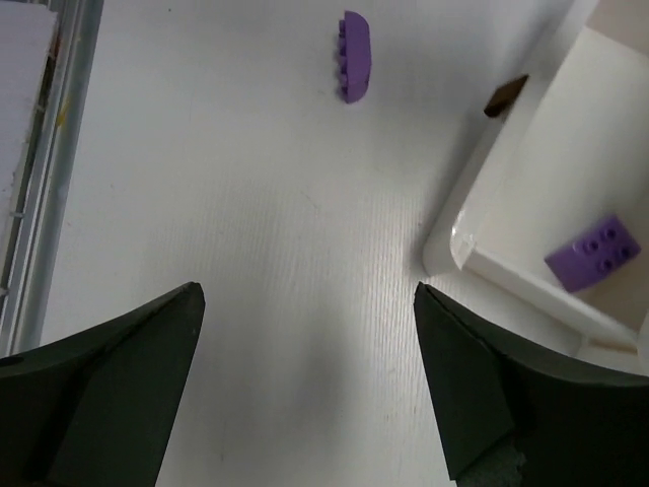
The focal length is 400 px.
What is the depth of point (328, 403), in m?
0.30
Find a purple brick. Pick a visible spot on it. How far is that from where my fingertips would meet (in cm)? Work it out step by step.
Where the fingertips would meet: at (307, 293), depth ~ 14.9 cm
Purple brick: at (604, 248), depth ~ 28.4 cm
Forward = object depth - fingertip depth = 28.4 - 14.9 = 13.5 cm
Right of the fingertips ~ 20.9 cm
Down from the fingertips ~ -1.8 cm
Straight-line distance = sqrt(forward**2 + right**2 + down**2) = sqrt(13.5**2 + 20.9**2 + (-1.8)**2) = 24.9 cm
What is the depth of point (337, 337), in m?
0.31
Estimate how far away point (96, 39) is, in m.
0.35
